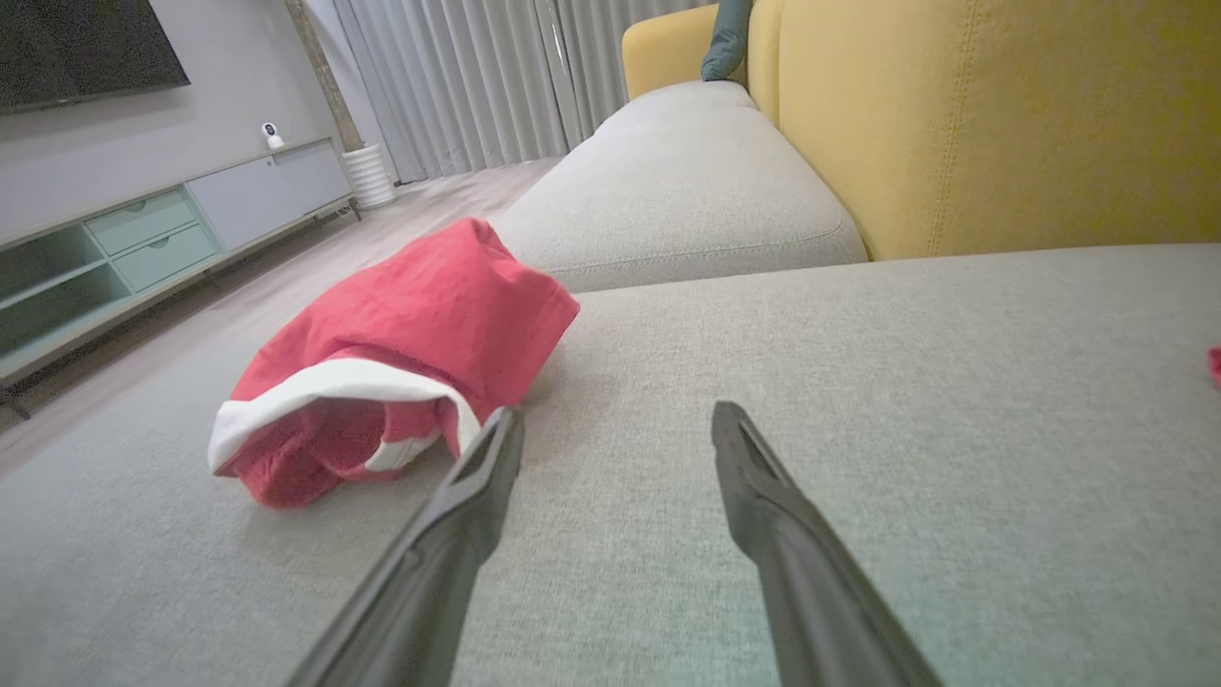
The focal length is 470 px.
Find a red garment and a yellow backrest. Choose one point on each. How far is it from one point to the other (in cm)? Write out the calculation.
Red garment: at (417, 346), depth ≈ 21.5 cm
Yellow backrest: at (1003, 122), depth ≈ 38.1 cm
Offset in the image plane ≈ 46.4 cm
Depth offset = 38.1 − 21.5 = 16.6 cm
Total distance = √(offset in the image plane² + depth offset²) = √(46.4² + 16.6²) = 49.3 cm
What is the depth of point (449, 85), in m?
3.384
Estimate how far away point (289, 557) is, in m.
0.210
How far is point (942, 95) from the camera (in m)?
0.400
